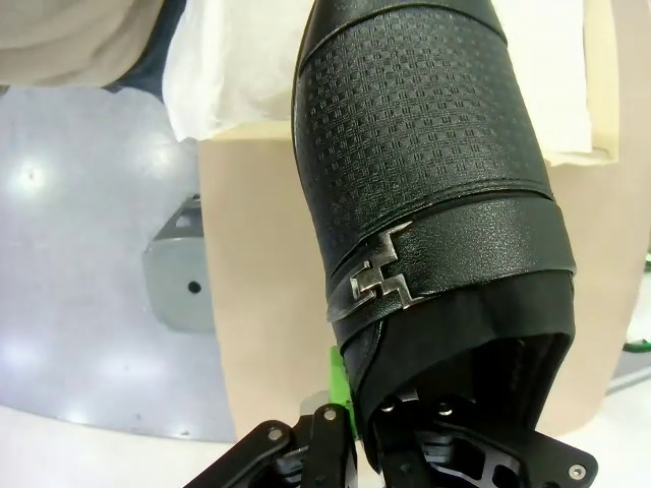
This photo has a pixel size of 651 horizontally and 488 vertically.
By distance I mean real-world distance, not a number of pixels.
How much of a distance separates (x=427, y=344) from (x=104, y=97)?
1443mm

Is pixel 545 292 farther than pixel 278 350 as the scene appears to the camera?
No

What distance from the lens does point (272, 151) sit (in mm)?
345

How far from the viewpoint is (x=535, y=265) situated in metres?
0.094

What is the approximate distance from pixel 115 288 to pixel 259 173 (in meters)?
1.265

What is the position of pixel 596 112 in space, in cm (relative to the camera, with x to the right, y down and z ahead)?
(31.4, -16.2, 33.0)

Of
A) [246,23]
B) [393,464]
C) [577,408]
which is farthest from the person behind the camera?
[577,408]

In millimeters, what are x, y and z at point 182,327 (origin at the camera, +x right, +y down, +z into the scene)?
(-387, 206, 917)

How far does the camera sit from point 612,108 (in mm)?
311

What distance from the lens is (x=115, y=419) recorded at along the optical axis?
5.023ft

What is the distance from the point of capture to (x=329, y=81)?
12.4 centimetres

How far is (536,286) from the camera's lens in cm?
9.4

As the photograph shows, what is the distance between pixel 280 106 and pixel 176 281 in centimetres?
71.0

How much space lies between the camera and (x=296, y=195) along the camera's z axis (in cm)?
35.9

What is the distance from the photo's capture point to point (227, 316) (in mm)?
394

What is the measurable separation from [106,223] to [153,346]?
54.5 centimetres

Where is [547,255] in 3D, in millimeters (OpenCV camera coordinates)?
(65, 2, 97)

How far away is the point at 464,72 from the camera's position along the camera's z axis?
109 millimetres

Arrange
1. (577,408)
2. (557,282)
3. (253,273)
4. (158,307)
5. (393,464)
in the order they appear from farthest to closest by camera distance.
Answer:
(158,307) > (577,408) > (253,273) > (557,282) > (393,464)

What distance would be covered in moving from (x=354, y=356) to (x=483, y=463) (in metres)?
0.051

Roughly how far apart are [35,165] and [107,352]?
870 millimetres

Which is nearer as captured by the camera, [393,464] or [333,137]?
[393,464]

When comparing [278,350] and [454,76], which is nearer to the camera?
[454,76]
